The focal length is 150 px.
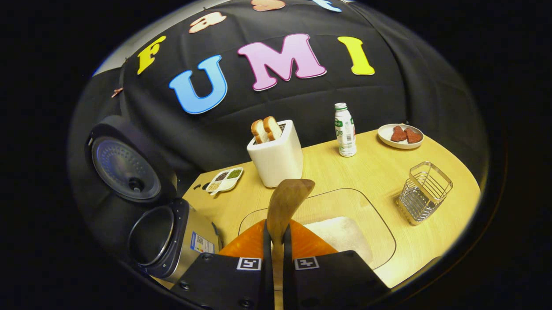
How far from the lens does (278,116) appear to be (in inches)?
25.39

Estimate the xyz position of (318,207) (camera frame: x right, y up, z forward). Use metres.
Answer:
(0.104, -0.144, 0.309)

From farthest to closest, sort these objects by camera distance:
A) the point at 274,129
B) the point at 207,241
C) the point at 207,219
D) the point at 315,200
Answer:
1. the point at 274,129
2. the point at 315,200
3. the point at 207,219
4. the point at 207,241

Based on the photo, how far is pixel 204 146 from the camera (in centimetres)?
68.9

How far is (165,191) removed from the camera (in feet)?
0.706

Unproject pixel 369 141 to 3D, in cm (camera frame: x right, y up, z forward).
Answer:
(38.2, 6.4, 48.5)

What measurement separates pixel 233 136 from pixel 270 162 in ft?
1.263

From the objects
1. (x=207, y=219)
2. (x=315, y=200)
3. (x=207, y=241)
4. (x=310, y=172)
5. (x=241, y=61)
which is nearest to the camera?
(x=207, y=241)

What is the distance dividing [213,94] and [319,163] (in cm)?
58.8

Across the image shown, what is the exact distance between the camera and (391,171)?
0.303m

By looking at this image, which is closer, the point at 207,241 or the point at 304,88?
the point at 207,241

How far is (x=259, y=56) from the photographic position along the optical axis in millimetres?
503

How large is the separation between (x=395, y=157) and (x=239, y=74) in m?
0.738

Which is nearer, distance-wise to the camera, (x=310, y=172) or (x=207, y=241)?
(x=207, y=241)

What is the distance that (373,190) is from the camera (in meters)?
0.282

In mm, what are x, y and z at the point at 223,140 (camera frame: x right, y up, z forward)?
(-270, 84, 689)

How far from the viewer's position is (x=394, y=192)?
241mm

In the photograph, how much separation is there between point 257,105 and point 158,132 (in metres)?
0.617

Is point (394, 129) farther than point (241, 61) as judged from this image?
No

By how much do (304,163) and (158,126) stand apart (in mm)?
828

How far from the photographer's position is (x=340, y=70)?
0.523 meters

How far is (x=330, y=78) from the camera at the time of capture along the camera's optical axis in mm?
548

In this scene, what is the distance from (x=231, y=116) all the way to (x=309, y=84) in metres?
0.410
